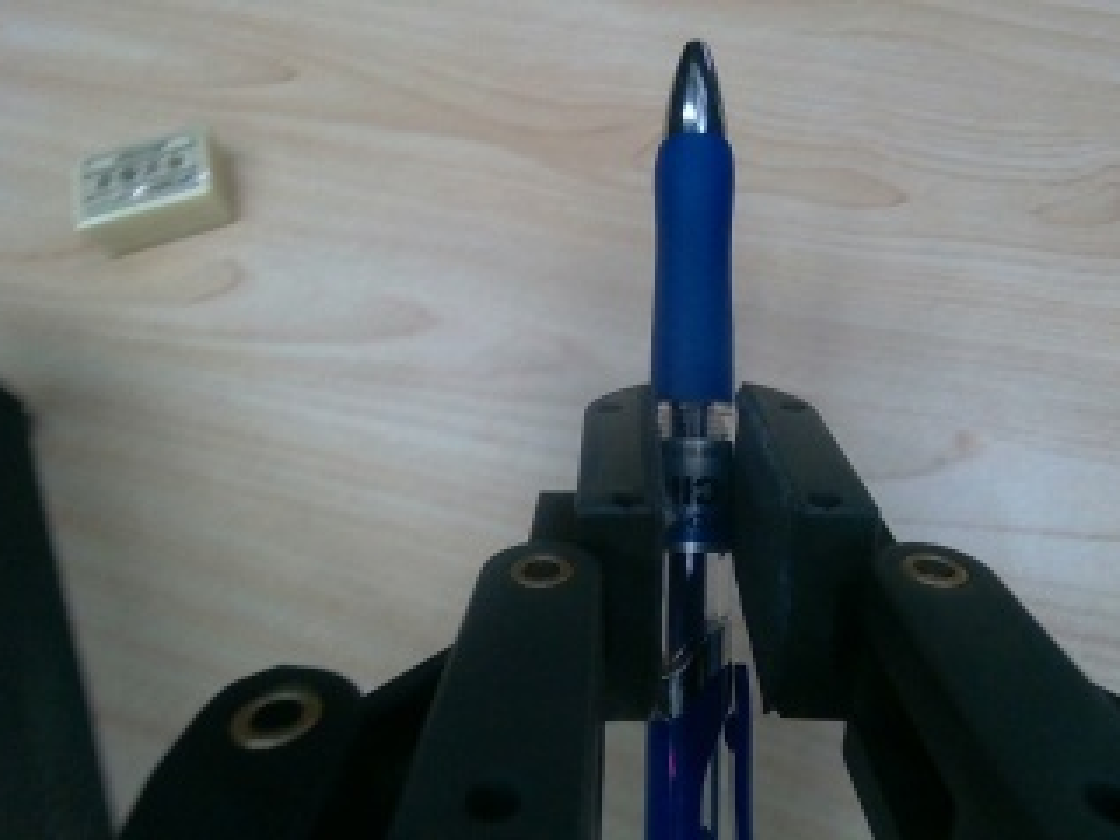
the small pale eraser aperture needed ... 23 millimetres
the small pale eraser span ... 35 millimetres
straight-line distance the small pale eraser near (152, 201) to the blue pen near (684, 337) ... 144 millimetres
